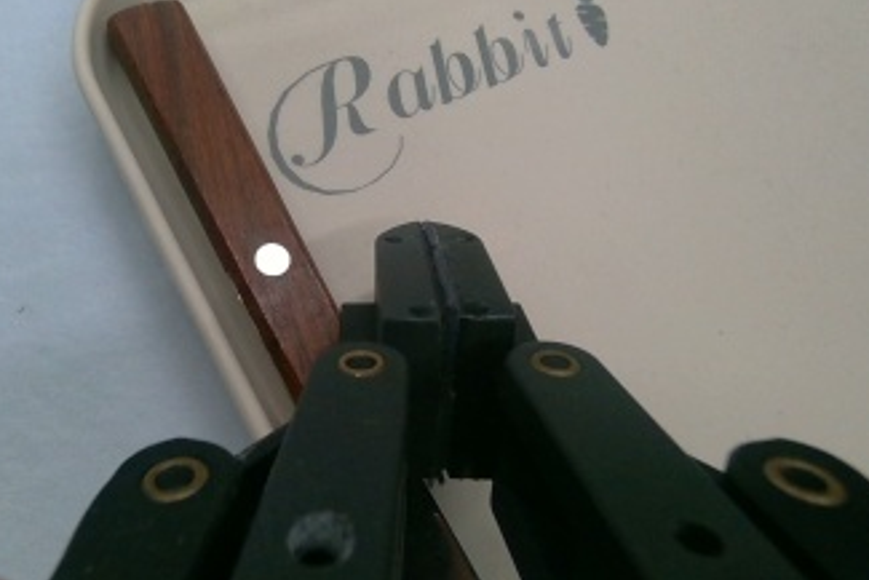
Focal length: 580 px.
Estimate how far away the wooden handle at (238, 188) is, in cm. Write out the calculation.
True size ≈ 1.5 cm
Opposite edges: (195, 211), (266, 174)
Size in pixels = √((266 - 195)² + (211 - 174)²) = 80 px
Depth = focal length · true size / size in pixels = 580 · 1.5 / 80 = 10.9 cm
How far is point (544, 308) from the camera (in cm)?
12.0
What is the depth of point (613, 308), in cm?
12.3
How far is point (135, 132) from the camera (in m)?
0.114
